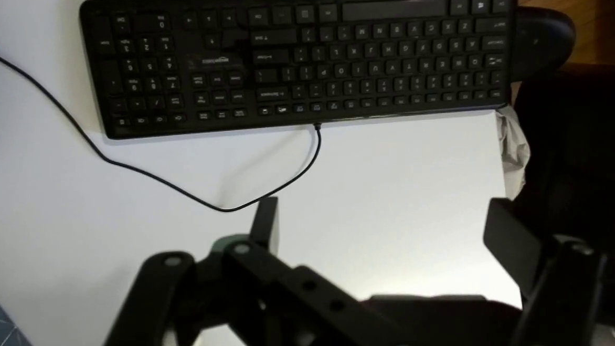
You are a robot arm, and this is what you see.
the desk near [399, 174] z distance from camera ... 19.4 inches
depth to the keyboard near [299, 64] ... 16.1 inches
the spot at pixel [42, 312] distance from lens ... 19.6 inches
the number keys near [148, 64] z-depth ... 15.2 inches
